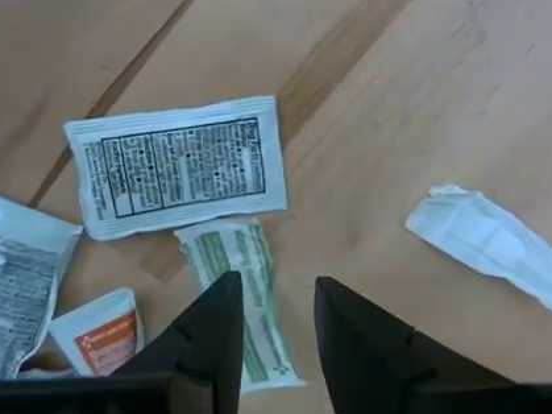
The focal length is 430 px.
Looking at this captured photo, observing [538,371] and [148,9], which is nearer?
[148,9]

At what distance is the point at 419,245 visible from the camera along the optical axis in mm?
136

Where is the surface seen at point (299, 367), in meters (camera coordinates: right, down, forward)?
(0.008, 0.053, 0.139)

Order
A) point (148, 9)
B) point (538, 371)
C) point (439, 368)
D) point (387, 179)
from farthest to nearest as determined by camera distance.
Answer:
point (538, 371), point (387, 179), point (148, 9), point (439, 368)

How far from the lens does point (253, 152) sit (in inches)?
4.72

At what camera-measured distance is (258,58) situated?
11.5cm

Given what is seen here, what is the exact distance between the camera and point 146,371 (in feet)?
0.194

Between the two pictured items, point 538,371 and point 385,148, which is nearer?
point 385,148

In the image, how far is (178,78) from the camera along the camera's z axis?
0.370 feet

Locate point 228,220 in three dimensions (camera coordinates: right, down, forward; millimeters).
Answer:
(-14, 4, 123)

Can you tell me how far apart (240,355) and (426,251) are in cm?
7.4

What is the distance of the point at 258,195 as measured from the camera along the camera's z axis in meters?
0.123

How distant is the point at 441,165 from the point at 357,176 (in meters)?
0.026

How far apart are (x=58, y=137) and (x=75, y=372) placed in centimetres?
7.0

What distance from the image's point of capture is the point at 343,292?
0.096 meters

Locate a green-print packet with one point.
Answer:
(240, 263)

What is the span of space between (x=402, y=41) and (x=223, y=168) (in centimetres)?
6.0

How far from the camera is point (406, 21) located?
0.120 m
